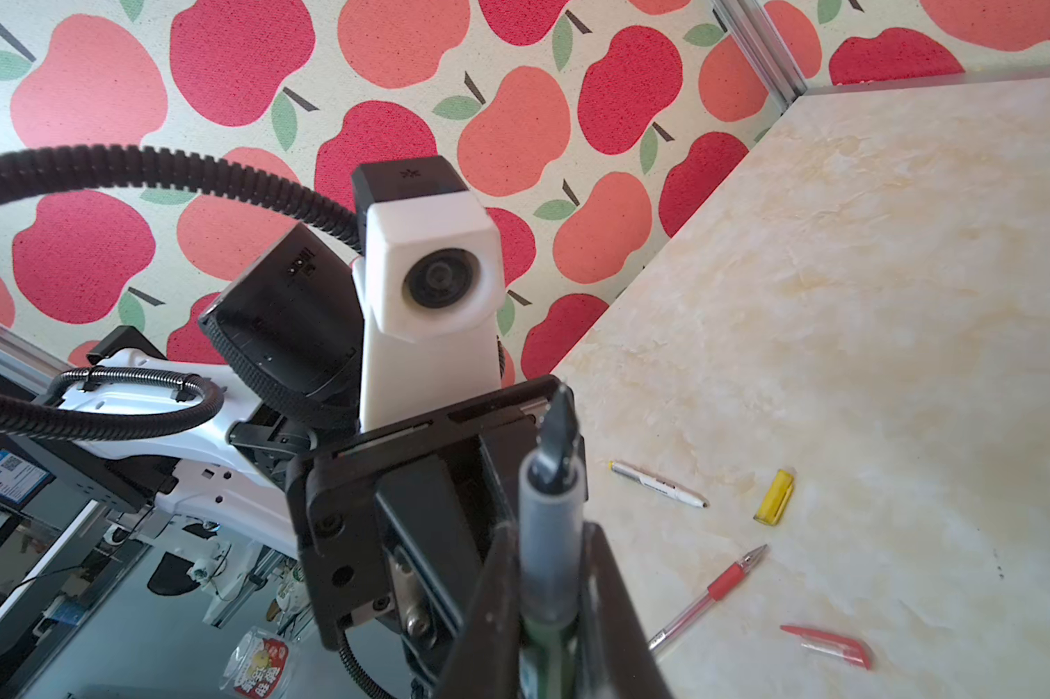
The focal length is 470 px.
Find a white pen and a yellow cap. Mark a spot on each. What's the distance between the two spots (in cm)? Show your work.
White pen: pixel (620, 469), depth ~ 49.8 cm
Yellow cap: pixel (783, 486), depth ~ 36.1 cm
Difference across the image ~ 10.9 cm
Depth difference = 49.8 - 36.1 = 13.7 cm
Distance = sqrt(difference across the image**2 + depth difference**2) = sqrt(10.9**2 + 13.7**2) = 17.5 cm
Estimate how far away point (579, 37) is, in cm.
67.5
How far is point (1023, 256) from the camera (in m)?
0.343
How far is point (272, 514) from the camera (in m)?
0.378
